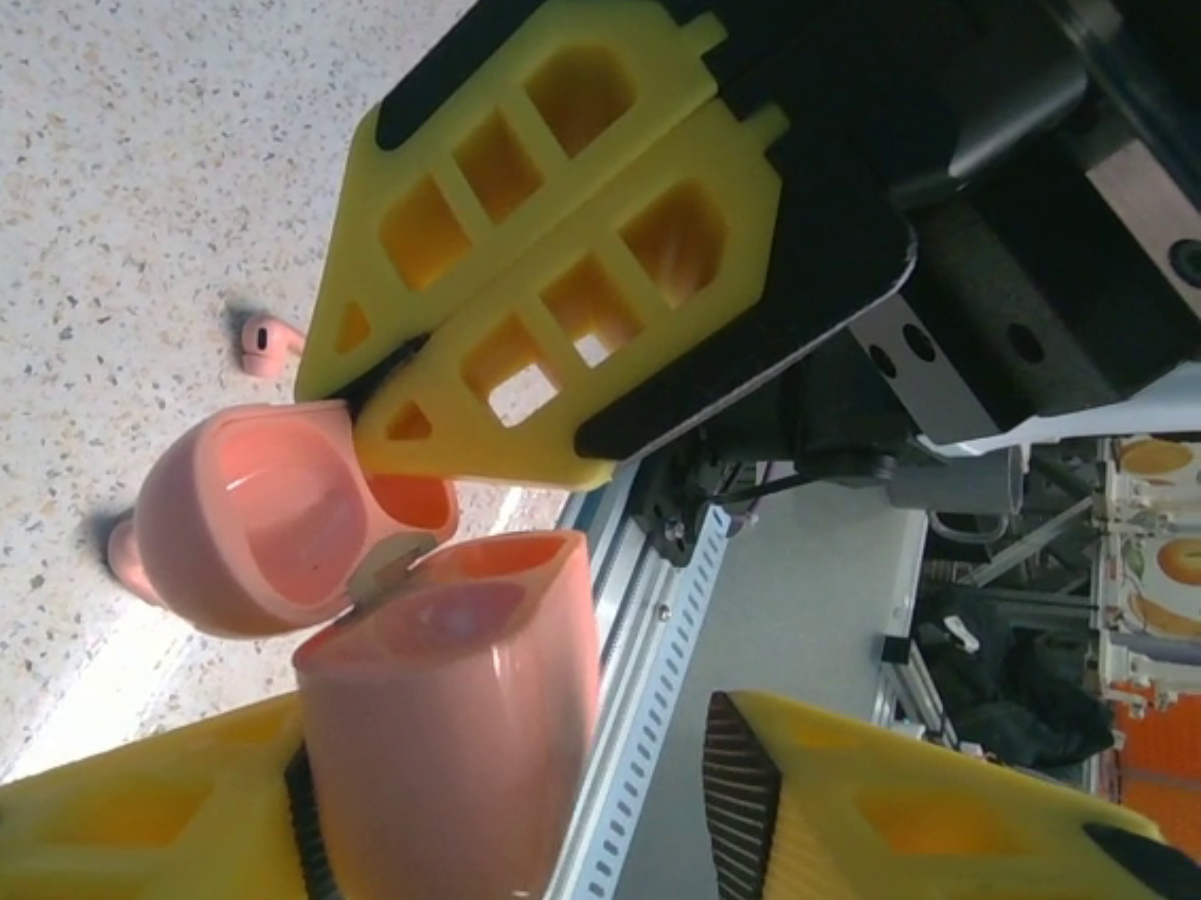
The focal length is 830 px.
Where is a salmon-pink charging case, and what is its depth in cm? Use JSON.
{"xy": [450, 689], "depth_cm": 6.5}
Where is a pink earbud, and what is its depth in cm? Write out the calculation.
Pixel: (272, 339)
Edges: (273, 318), (273, 375)
Size in the image = 375 − 318 = 57 px
Physical size ≈ 1.9 cm
Depth = focal length × physical size ÷ size in the image = 830 × 1.9 ÷ 57 = 27.7 cm
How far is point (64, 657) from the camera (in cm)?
23.5
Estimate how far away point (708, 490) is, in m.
0.517
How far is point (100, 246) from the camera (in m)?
0.245
